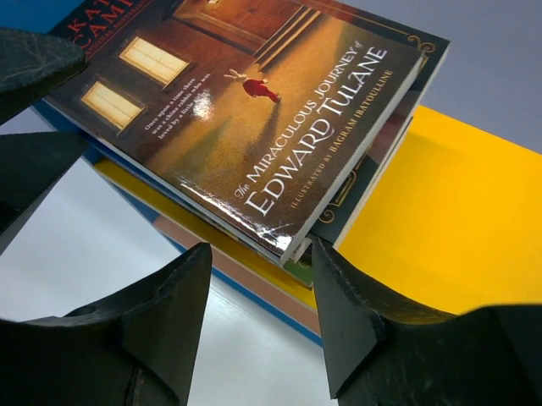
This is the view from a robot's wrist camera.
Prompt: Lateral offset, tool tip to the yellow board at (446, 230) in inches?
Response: Right by 5.1 inches.

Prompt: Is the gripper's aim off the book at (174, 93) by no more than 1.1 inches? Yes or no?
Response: No.

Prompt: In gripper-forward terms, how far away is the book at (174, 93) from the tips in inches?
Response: 3.0 inches.

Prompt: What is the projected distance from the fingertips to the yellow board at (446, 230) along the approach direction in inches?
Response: 2.3 inches.

